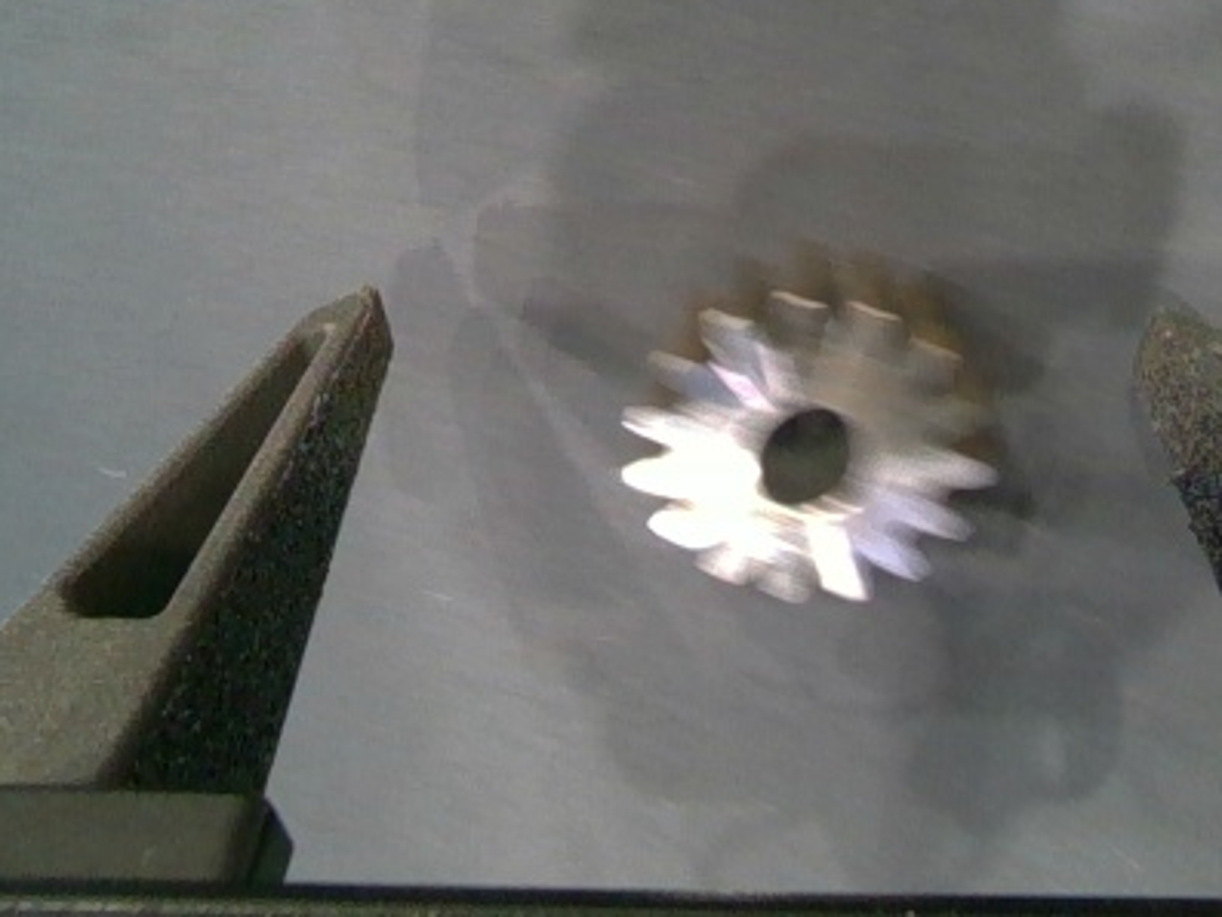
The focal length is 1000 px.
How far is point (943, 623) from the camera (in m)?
0.164
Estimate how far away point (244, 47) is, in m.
0.137
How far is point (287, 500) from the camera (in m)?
0.094
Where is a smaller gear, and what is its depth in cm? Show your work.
Location: (807, 453)
Endpoints: (657, 495), (965, 397)
Apparent size = √((965 − 657)² + (495 − 397)²) = 323 px
Actual size ≈ 4.1 cm
Distance = focal length × actual size ÷ apparent size = 1000 × 4.1 ÷ 323 = 12.7 cm
